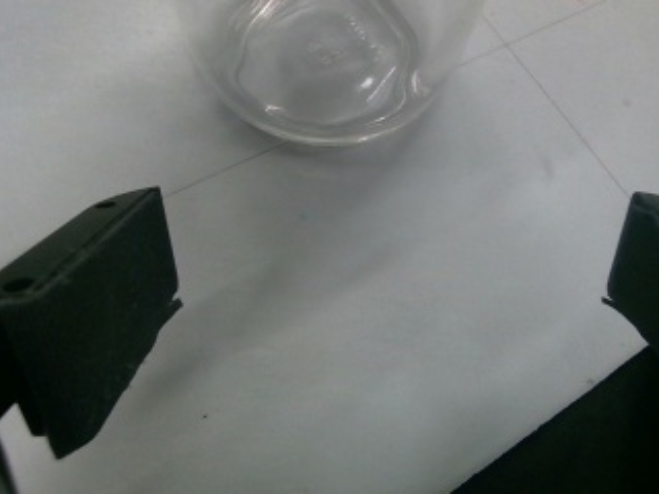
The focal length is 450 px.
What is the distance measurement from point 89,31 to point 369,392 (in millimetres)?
143

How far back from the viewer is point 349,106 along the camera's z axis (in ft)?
0.472

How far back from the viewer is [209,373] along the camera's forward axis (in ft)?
0.377

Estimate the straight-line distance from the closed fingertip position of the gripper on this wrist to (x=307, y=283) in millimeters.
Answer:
29

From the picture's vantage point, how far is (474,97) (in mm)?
147

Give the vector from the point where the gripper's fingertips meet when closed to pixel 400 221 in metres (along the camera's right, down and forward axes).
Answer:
(0.008, -0.003, 0.024)

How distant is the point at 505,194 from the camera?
13.6 centimetres

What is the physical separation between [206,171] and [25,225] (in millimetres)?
49

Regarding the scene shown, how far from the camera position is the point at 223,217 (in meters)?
0.130

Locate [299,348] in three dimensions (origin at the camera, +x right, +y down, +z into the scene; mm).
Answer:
(-8, 27, 118)

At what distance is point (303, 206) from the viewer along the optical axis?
13.2 centimetres

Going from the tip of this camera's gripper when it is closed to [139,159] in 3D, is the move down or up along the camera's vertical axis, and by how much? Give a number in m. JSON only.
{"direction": "up", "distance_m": 0.021}

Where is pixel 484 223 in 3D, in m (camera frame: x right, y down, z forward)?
(0.047, -0.007, 0.132)

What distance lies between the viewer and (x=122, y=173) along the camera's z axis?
0.438 feet

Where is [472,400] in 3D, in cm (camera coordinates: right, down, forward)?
(3.8, 4.0, 11.5)

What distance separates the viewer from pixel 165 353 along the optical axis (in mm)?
117

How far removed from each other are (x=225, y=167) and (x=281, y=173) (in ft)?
0.054

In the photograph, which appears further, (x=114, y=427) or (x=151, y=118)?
(x=151, y=118)

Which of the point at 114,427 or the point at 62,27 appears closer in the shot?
the point at 114,427

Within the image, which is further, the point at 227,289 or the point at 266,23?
the point at 266,23

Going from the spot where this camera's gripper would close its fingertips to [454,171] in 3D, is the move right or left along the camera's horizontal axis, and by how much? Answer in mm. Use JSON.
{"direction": "right", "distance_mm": 26}

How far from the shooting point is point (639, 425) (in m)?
0.113

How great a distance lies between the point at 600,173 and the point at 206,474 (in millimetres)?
145

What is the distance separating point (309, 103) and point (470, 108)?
53 millimetres

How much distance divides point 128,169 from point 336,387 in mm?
86
